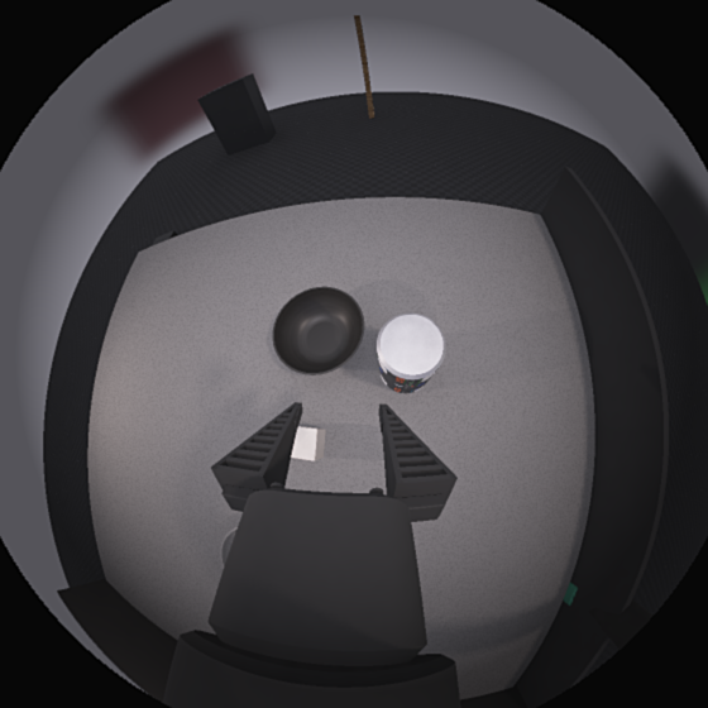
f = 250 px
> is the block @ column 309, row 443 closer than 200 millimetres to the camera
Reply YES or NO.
NO.
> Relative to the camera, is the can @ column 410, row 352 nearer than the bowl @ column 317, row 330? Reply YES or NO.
YES.
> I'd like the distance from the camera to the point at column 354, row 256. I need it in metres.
Approximately 0.426 metres.
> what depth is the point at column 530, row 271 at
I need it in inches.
Approximately 14.7 inches.
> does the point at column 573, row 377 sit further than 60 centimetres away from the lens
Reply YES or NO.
NO.
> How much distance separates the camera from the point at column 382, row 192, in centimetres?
Approximately 132.8 centimetres.
